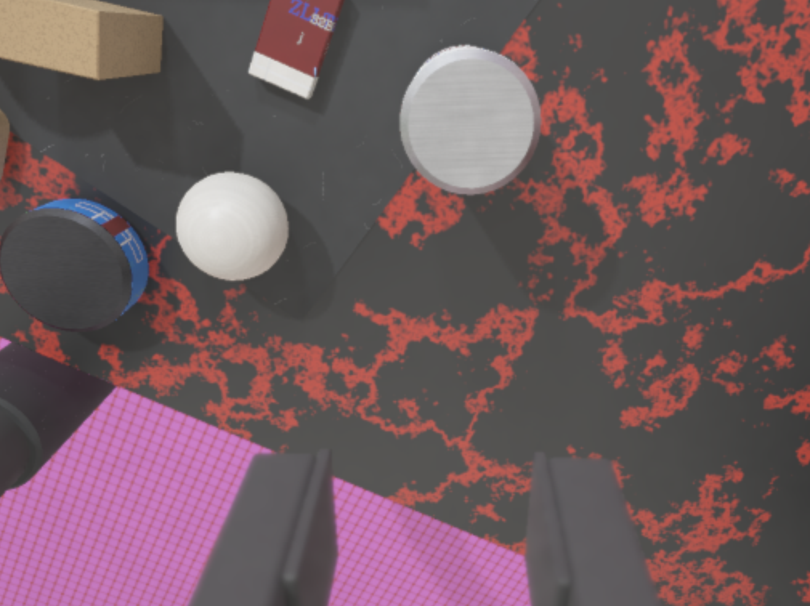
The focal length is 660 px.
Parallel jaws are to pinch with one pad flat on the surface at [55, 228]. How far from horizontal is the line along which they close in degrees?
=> 90
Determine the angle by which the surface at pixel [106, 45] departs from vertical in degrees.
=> 1
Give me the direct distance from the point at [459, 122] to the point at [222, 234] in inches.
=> 6.4
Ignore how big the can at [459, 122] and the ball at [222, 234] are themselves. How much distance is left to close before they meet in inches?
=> 3.7
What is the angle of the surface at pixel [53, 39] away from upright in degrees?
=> 90
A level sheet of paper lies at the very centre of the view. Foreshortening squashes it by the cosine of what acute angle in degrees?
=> 22
